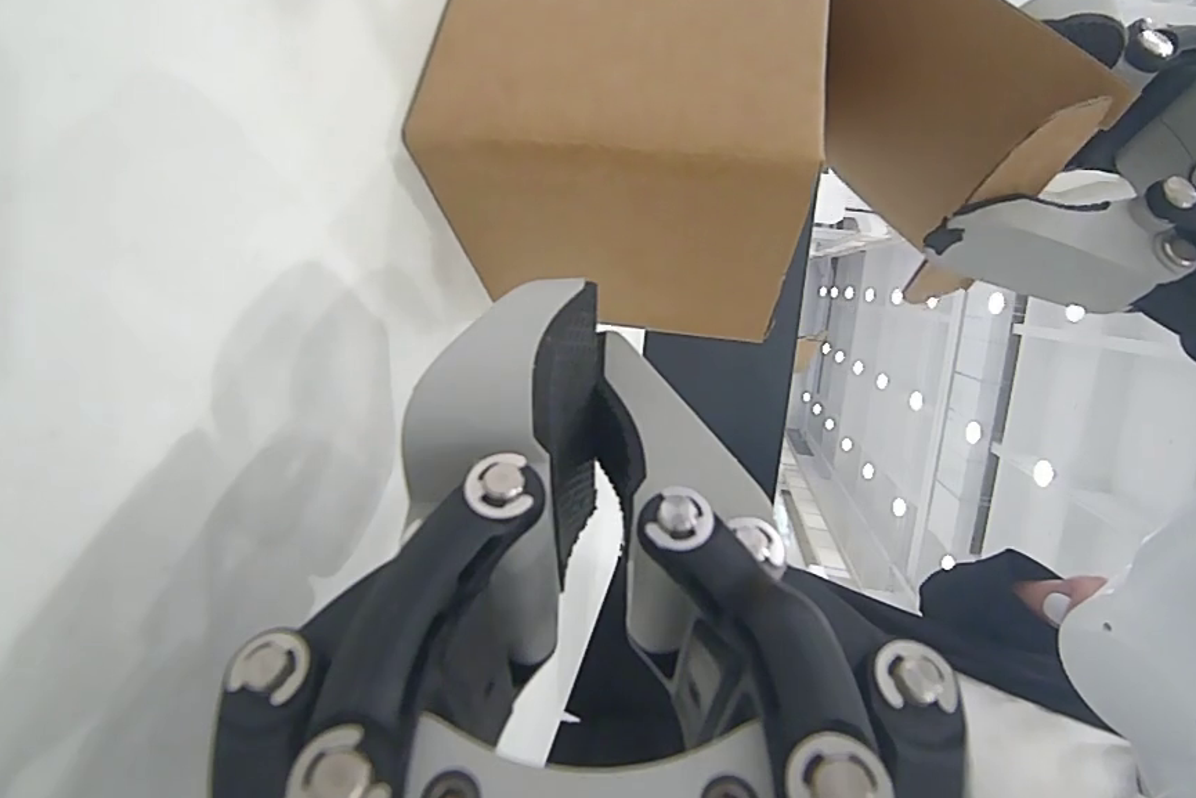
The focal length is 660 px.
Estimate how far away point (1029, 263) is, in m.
0.15
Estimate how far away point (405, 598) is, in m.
0.07
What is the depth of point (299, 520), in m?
0.11
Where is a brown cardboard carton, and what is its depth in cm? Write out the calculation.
Location: (589, 125)
Opposite edges: (426, 66), (1070, 152)
Size in the image = sqrt((1070 - 426)**2 + (152 - 66)**2) = 650 px
Real size ~ 13.6 cm
Distance from the camera = focal length * real size / size in the image = 660 * 13.6 / 650 = 13.8 cm
